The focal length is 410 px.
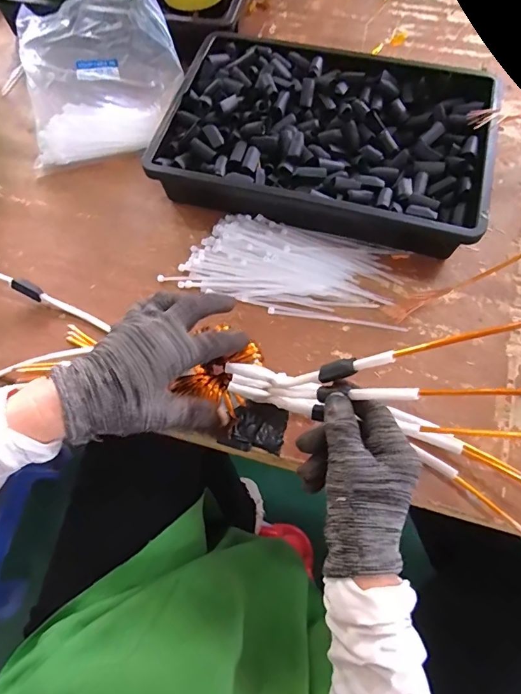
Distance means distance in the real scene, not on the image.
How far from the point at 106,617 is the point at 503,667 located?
0.492 m

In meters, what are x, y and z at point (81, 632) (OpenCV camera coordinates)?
(-0.175, 0.280, 0.406)

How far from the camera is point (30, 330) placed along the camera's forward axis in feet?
1.475

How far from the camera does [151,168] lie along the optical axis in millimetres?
453

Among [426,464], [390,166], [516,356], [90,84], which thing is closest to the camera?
[426,464]

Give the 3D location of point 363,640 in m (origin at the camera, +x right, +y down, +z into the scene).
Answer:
(0.065, 0.184, 0.260)

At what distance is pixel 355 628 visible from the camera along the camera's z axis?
0.262m

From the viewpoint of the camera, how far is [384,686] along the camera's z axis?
0.831 feet

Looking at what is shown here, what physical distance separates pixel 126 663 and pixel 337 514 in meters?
0.277

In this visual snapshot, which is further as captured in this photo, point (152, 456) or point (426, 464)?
point (152, 456)

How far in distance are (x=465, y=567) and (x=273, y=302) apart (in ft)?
1.755

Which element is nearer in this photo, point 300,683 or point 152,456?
point 300,683

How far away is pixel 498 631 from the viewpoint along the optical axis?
0.555 m

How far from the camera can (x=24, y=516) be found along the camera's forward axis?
3.057ft

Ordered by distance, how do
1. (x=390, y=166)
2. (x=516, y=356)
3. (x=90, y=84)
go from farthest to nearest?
(x=90, y=84) → (x=390, y=166) → (x=516, y=356)

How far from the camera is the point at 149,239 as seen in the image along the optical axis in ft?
1.620

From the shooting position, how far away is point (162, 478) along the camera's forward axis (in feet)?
1.788

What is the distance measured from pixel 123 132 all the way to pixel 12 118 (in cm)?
17.2

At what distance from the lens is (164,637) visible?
1.354ft

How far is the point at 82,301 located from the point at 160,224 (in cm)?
13.1

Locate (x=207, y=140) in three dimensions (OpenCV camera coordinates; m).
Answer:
(-0.060, -0.238, 0.474)

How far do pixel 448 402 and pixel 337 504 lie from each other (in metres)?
0.189

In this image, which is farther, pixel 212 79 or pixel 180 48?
pixel 180 48
